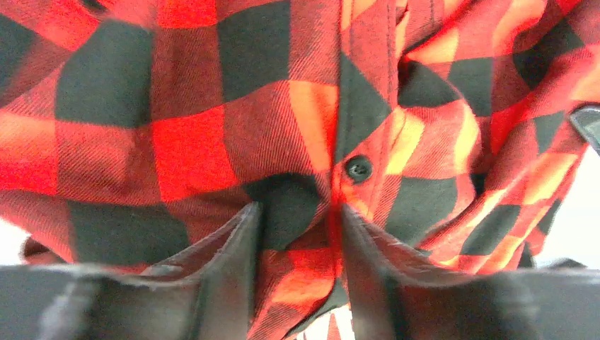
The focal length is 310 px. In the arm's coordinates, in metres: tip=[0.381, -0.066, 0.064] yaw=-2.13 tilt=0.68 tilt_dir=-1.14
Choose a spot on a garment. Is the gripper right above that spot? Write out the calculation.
Garment: at (190, 108)
Where the gripper would land: (300, 209)
Gap right in the picture ≈ -0.044 m
Gap up in the picture ≈ 0.049 m
Picture right, in the arm's axes = (cos(yaw), sin(yaw)) = (cos(-2.13), sin(-2.13)) = (-0.531, -0.848)
Picture up, in the arm's axes = (-sin(yaw), cos(yaw)) = (0.848, -0.531)
Move = gap right · picture right + gap up · picture up = -0.044 · (-0.531, -0.848) + 0.049 · (0.848, -0.531) = (0.065, 0.011) m
New position = tip + move = (0.381, -0.066) + (0.065, 0.011) = (0.446, -0.055) m
Length of the move = √(0.065² + 0.011²) = 0.066 m
Lined up (within 0.02 m)? 0.066 ≥ 0.02, so no
